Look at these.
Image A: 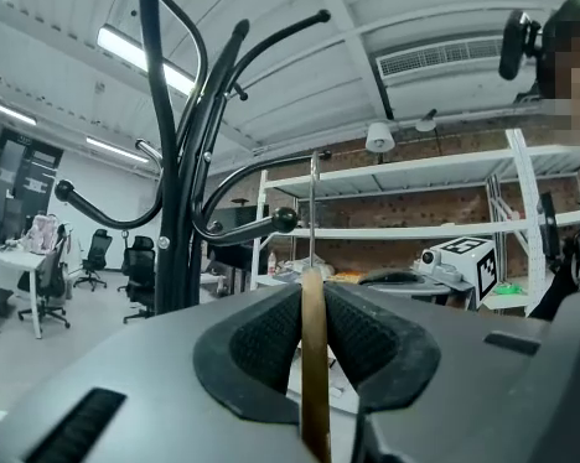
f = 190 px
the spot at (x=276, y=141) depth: 2.8 meters.
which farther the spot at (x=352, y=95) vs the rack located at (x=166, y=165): The spot at (x=352, y=95).
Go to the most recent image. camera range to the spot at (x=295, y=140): 2.3 meters.
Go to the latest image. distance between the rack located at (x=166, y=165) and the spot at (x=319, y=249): 1.9 meters.
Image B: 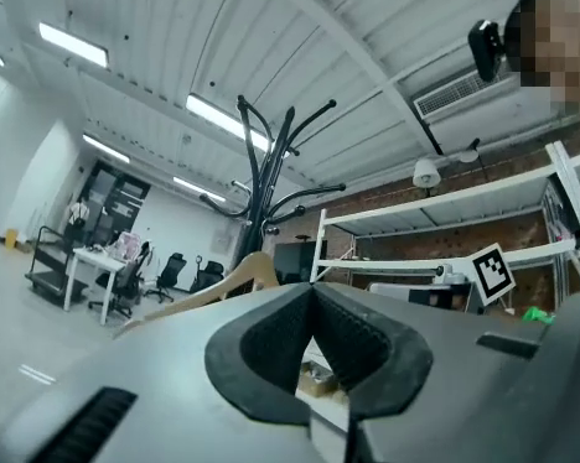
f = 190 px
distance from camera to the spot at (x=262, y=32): 1.0 meters.
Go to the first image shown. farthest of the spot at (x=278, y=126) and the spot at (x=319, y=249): The spot at (x=278, y=126).
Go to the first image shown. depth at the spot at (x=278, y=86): 1.6 meters.
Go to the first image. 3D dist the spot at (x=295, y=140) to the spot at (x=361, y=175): 1.4 meters.
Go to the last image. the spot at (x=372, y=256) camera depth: 2.0 meters.
